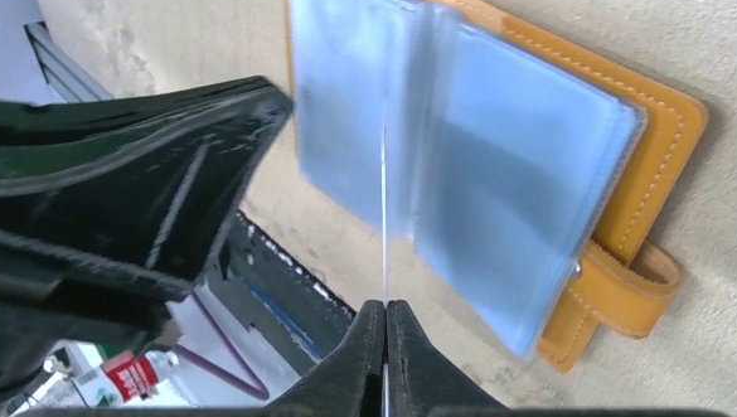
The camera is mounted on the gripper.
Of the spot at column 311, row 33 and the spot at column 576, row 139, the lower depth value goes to the spot at column 576, row 139.
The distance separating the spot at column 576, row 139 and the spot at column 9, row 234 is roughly 6in.
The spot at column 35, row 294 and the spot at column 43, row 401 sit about 26in from each other.
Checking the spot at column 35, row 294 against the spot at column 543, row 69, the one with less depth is the spot at column 543, row 69.
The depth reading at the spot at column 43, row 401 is 28in.
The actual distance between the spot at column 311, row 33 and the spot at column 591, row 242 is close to 5in.
